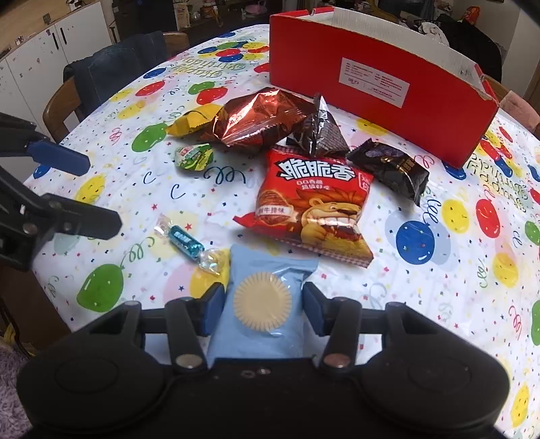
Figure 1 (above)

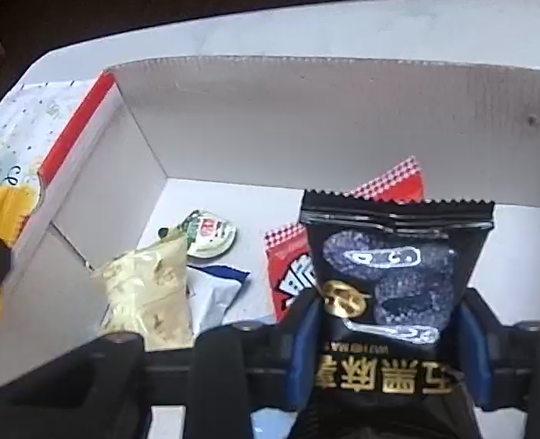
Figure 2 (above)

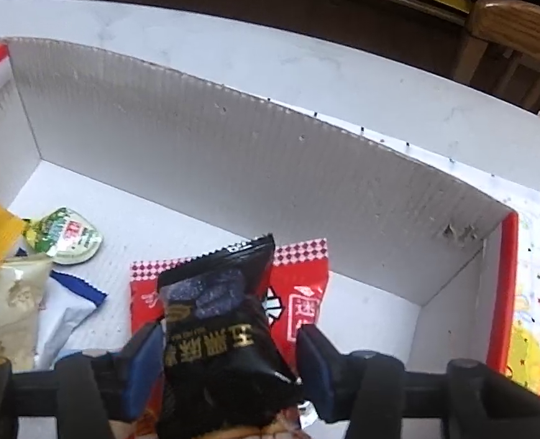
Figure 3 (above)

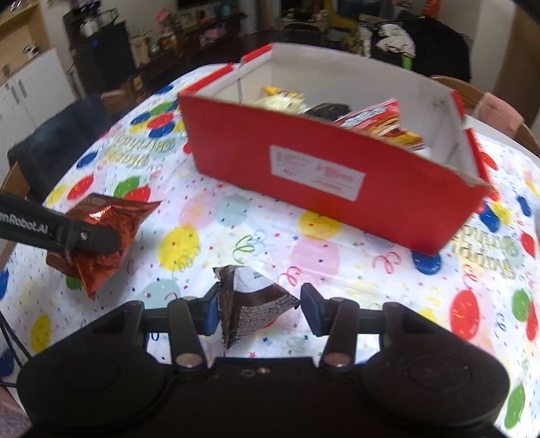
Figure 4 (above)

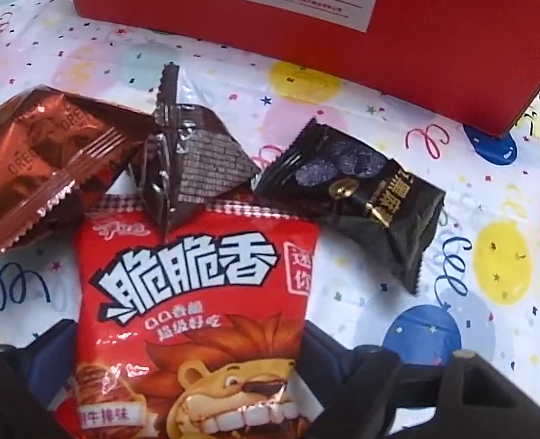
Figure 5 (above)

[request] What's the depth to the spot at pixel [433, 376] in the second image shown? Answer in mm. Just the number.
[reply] 120
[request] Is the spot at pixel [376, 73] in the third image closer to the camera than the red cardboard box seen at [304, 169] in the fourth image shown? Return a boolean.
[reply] False
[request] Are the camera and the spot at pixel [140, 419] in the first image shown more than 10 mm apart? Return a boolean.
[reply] True
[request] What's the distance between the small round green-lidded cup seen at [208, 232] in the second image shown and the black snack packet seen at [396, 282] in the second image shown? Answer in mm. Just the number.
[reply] 260
